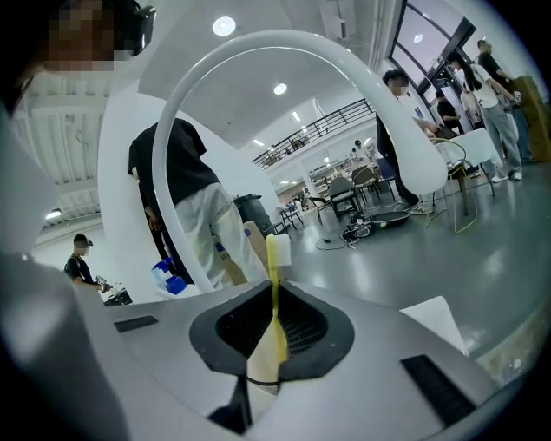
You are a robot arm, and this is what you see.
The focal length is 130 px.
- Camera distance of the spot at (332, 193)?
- The depth of the spot at (332, 193) is 2.22 meters.
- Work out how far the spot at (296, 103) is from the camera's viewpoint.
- The range from the camera to the spot at (296, 103) is 4.43 meters.
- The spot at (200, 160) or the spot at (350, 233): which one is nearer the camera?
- Between the spot at (200, 160) and the spot at (350, 233), the one closer to the camera is the spot at (200, 160).
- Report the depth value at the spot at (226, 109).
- The z-distance from the camera to the spot at (226, 109) is 3.89 meters.
